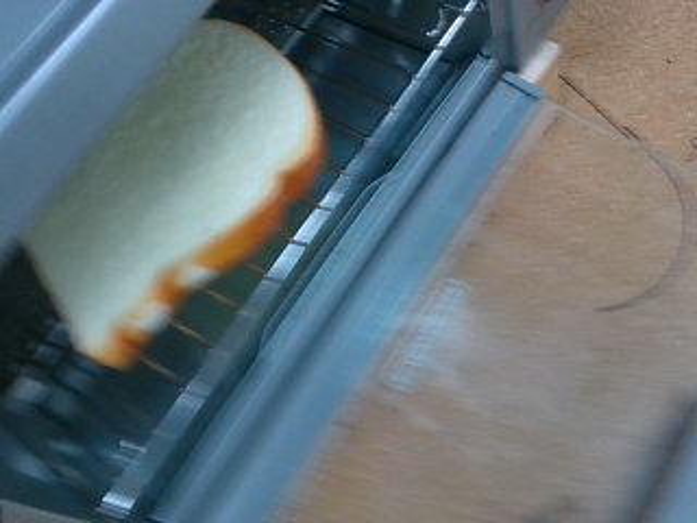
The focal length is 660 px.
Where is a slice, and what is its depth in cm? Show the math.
Position in the image: (192, 177)
Endpoints: (69, 324), (288, 64)
Size in the image = √((288 - 69)² + (324 - 64)²) = 340 px
True size ≈ 13.4 cm
Depth = focal length · true size / size in the image = 660 · 13.4 / 340 = 26.0 cm
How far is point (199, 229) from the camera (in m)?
0.25
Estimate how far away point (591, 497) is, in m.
0.33
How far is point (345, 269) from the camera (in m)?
0.31
